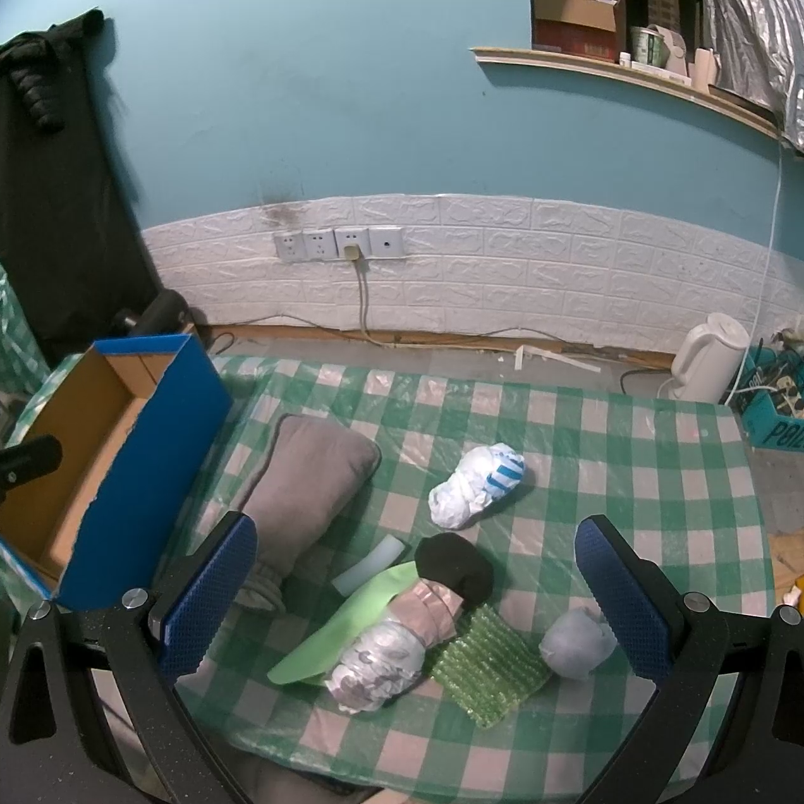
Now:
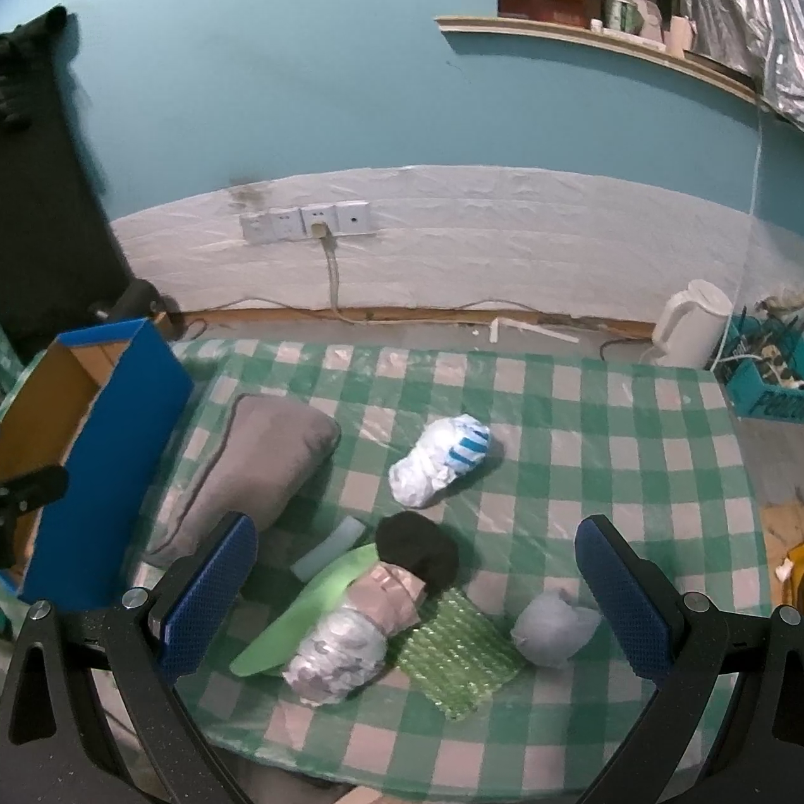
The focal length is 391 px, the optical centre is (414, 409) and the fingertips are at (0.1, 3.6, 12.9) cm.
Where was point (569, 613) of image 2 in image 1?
[593, 629]
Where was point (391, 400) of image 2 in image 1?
[430, 427]
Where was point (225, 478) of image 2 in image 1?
[271, 496]
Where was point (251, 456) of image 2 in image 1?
[296, 475]
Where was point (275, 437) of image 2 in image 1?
[320, 458]
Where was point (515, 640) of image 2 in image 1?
[543, 654]
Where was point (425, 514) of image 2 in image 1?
[463, 536]
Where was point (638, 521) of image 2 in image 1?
[656, 547]
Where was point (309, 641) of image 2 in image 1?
[353, 652]
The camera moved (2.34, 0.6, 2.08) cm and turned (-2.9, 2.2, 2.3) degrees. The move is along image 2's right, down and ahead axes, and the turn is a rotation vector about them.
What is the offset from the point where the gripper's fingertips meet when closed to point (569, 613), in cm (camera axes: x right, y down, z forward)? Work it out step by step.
Match in image 1: (593, 629)
Lens distortion: too large to triangulate
Depth by eye ≈ 21.5 cm
Right of the camera ≈ 10.0 cm
Down from the camera ≈ 13.3 cm
From the fingertips = (right, down, depth) - fingertips = (10.0, 13.3, 21.5) - (0.1, 3.6, 12.9) = (9.9, 9.7, 8.6) cm
Is that point where the fingertips would close? no
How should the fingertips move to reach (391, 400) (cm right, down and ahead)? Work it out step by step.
Match in image 1: (430, 427)
Lens distortion: small
Without the rotation = (430, 427) rotated by (2.9, -2.2, -2.3) degrees = (415, 407)
Disparity in x = 415 - 391 = 24 px
Pixels from centre = 415 - 414 = 1 px
Depth = (focal length * move right - pixels from centre * move ahead) / disparity = (391 * 2.34 - 1 * 2.08) / 24 = (914.94 - 2.08) / 24 = 912.86 / 24 = 38.0 cm
Right of the camera = (x - centre x) * depth / focal length = (391 - 414) * 38.0 / 391 = -2.2 cm
Down from the camera = (y - centre y) * depth / focal length = (400 - 409) * 38.0 / 391 = -0.9 cm
From the fingertips = (right, down, depth) - fingertips = (-2.2, -0.9, 38.0) - (0.1, 3.6, 12.9) = (-2.3, -4.5, 25.1) cm
Is that point where the fingertips would close? no
